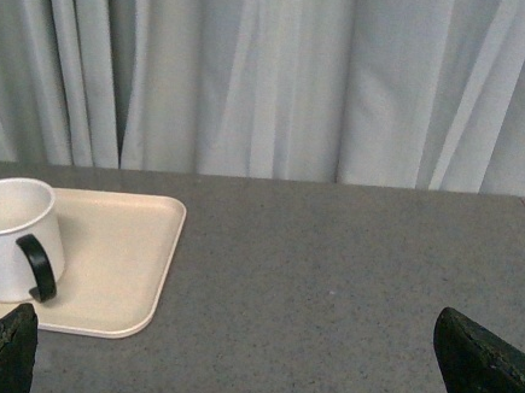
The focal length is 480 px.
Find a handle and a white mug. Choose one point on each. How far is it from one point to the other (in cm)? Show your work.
Handle: at (45, 291), depth ≈ 40.8 cm
White mug: at (29, 264), depth ≈ 41.0 cm
Difference across the image ≈ 2.6 cm
Depth difference = 41.0 − 40.8 = 0.2 cm
Total distance = √(difference across the image² + depth difference²) = √(2.6² + 0.2²) = 2.6 cm
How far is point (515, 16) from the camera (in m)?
0.456
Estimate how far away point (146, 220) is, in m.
0.558
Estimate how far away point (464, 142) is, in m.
0.551
